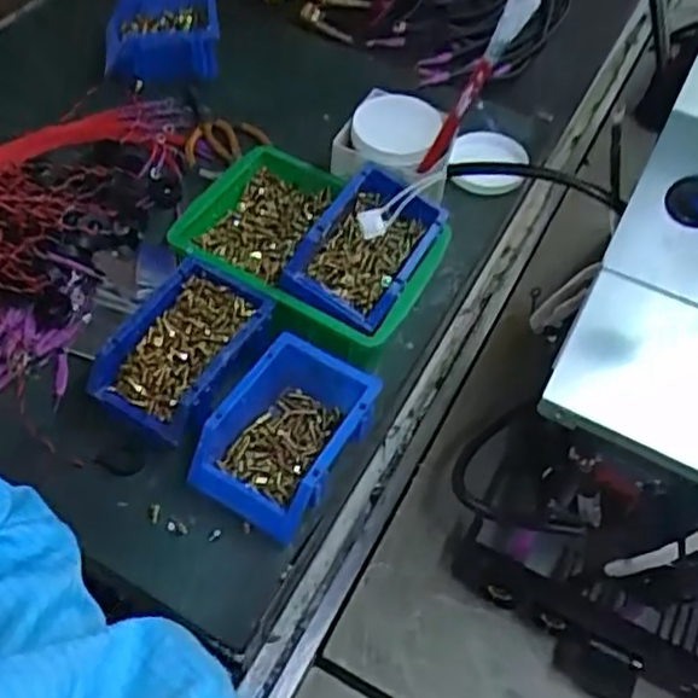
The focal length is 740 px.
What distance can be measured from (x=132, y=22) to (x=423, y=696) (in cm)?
85.0

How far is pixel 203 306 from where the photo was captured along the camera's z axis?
71.1cm

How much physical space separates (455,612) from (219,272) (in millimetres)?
388

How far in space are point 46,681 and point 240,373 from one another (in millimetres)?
428

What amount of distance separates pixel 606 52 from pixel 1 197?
0.948 m

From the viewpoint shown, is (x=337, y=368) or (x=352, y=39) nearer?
(x=337, y=368)

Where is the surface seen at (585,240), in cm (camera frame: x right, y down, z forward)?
(28.6, -13.1, 89.8)

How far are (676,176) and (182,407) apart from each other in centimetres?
43.4

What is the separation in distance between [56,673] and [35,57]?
98.3 centimetres

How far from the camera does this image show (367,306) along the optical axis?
741 millimetres

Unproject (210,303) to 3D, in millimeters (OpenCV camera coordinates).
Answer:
(-133, -44, 713)

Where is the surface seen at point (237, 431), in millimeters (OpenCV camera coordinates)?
(-102, 76, 679)

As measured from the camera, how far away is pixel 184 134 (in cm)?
92.3

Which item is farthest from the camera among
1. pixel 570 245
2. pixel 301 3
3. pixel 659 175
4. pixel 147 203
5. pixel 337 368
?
pixel 301 3

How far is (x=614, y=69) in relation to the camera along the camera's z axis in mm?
1188

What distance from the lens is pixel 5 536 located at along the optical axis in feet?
0.948

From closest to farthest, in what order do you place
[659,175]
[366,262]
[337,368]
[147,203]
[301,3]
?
[659,175] → [337,368] → [366,262] → [147,203] → [301,3]

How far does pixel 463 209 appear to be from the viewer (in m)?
0.914

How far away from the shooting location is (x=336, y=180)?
81.5 centimetres

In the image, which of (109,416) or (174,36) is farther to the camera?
(174,36)

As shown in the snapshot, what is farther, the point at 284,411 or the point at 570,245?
the point at 570,245

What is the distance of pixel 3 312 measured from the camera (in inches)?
29.25

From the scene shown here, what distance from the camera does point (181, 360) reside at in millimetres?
689
